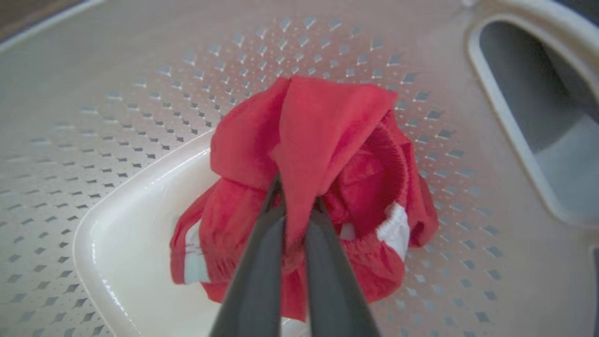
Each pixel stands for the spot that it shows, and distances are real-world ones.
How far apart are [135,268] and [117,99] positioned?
0.159m

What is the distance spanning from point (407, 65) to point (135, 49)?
0.120 metres

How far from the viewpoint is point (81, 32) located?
0.227 feet

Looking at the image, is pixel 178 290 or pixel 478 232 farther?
pixel 178 290

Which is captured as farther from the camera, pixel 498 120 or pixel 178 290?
pixel 178 290

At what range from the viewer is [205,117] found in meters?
0.165

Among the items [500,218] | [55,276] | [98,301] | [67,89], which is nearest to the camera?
[67,89]

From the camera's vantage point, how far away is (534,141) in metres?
0.266

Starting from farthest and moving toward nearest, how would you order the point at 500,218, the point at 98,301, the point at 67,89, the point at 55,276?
1. the point at 98,301
2. the point at 55,276
3. the point at 500,218
4. the point at 67,89

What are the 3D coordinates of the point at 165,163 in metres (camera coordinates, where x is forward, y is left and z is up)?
(0.183, 0.109, -0.002)

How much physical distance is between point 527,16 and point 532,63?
10.89 inches

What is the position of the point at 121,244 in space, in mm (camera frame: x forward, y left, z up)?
(189, 151, -71)

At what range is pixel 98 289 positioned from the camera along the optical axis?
0.172 meters

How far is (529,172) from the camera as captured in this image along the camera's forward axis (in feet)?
0.320

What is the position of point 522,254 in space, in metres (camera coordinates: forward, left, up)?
(0.111, -0.114, -0.048)

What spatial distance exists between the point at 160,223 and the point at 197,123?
0.320ft

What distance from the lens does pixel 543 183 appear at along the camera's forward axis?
9.4cm

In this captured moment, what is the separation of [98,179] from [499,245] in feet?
0.813

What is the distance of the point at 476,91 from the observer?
9.8 centimetres

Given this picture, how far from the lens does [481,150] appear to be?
11.2 cm

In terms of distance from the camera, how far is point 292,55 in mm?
133

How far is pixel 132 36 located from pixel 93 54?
15 mm
